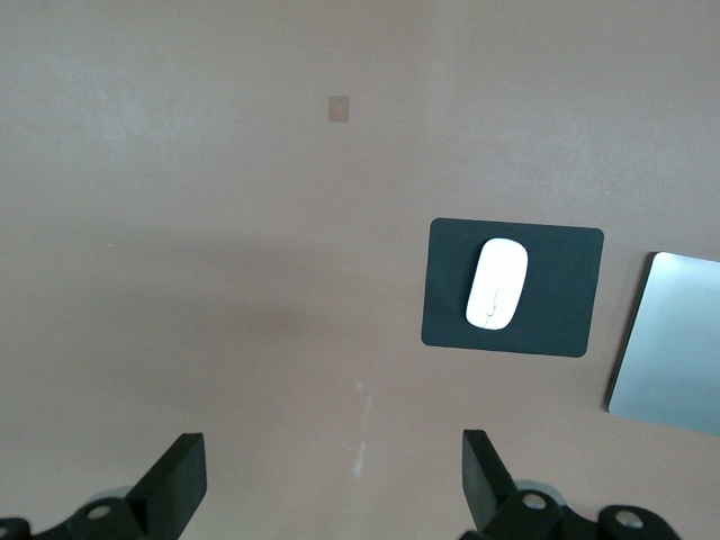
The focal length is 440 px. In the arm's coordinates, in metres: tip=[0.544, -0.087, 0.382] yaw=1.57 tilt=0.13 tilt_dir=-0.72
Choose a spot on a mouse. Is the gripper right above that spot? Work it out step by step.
Mouse: pixel (501, 270)
Where the gripper would land: (383, 265)
Offset right in the picture ≈ 0.140 m
Offset up in the picture ≈ -0.003 m
Picture right, in the arm's axes = (cos(yaw), sin(yaw)) = (cos(1.57), sin(1.57)) = (0.001, 1.000)
Picture up, in the arm's axes = (-sin(yaw), cos(yaw)) = (-1.000, 0.001)
Move = offset right × picture right + offset up × picture up = 0.140 × (0.001, 1.000) + (-0.003) × (-1.000, 0.001) = (0.003, 0.140) m
Target = tip + move = (0.544, -0.087) + (0.003, 0.140) = (0.547, 0.053) m
Length of the move = √(0.003² + 0.140²) = 0.140 m
Lined up (within 0.02 m)? 0.140 ≥ 0.02, so no
